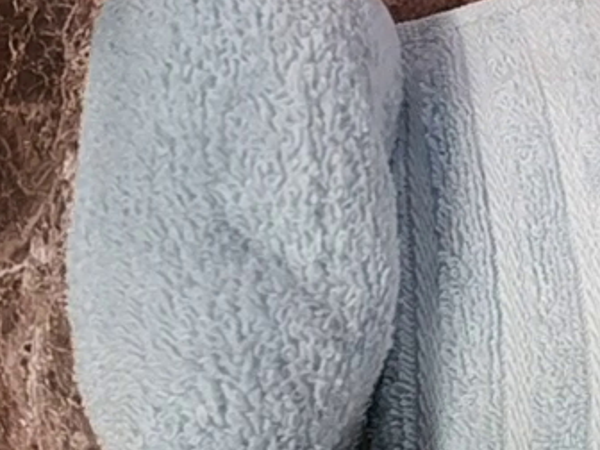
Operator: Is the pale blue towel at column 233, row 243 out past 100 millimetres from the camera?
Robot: Nope.
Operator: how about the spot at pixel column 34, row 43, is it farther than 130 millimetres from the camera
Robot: Yep.
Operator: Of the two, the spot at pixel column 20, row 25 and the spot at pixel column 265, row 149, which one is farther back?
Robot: The spot at pixel column 20, row 25.
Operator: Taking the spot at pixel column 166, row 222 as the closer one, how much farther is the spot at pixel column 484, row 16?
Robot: 44 millimetres.
